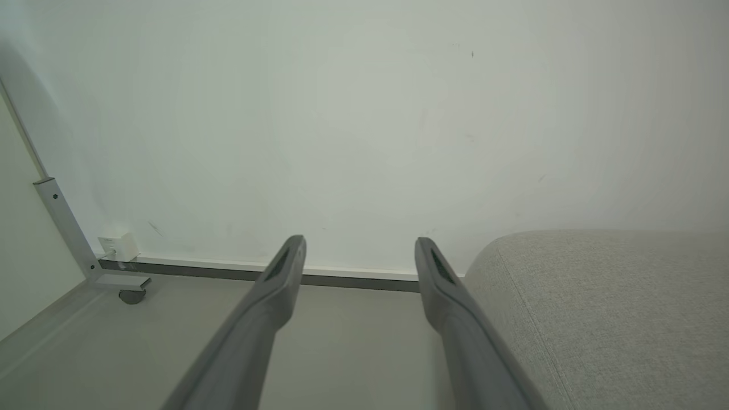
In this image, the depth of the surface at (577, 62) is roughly 0.49 m.
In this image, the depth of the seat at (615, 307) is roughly 0.27 m.
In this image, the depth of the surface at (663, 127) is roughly 0.51 m.
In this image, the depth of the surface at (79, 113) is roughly 0.69 m.
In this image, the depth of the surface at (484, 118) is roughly 0.56 m.
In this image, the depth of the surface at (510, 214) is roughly 0.65 m.
